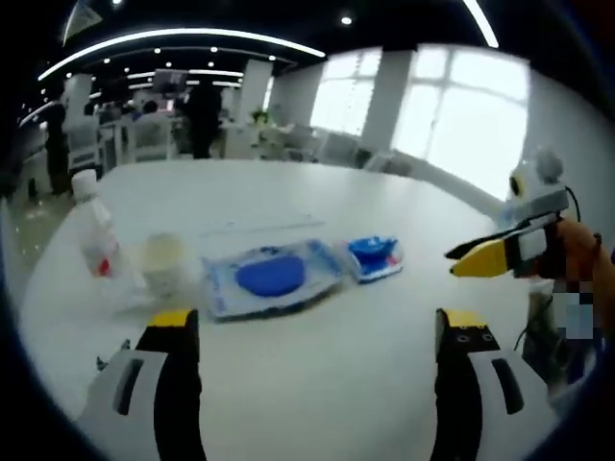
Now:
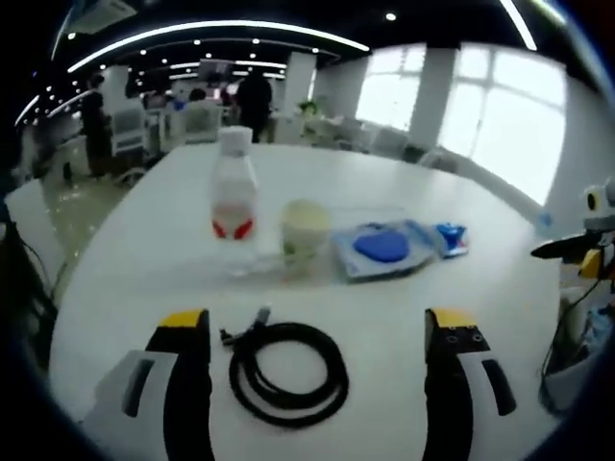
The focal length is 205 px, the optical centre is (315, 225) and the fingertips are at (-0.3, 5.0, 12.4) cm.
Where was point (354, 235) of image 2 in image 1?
[240, 263]
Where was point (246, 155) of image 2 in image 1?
[94, 197]
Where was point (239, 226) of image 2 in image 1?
[99, 265]
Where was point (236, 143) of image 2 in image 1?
[84, 188]
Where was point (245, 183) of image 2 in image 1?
[94, 224]
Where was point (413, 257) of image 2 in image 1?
[310, 287]
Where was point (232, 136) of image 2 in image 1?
[81, 182]
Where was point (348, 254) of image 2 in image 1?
[219, 290]
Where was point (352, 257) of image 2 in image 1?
[225, 293]
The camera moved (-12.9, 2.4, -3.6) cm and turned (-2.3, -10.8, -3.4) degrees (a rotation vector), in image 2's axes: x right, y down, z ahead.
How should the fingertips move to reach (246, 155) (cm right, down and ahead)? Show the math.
Same point in image 1: (94, 197)
Lens distortion: too large to triangulate
Estimated depth ≈ 18.1 cm
Right of the camera ≈ -6.6 cm
Down from the camera ≈ -6.8 cm
Offset = (right, down, depth) - fingertips = (-6.6, -6.8, 18.1) - (-0.3, 5.0, 12.4) = (-6.3, -11.8, 5.7) cm
Between the fingers? no
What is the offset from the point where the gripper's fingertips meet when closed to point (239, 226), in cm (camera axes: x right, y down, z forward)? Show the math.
Same point in image 1: (99, 265)
Lens distortion: too large to triangulate
Estimated depth ≈ 19.9 cm
Right of the camera ≈ -7.7 cm
Down from the camera ≈ 0.1 cm
Offset = (right, down, depth) - fingertips = (-7.7, 0.1, 19.9) - (-0.3, 5.0, 12.4) = (-7.4, -4.9, 7.5) cm
Between the fingers? no
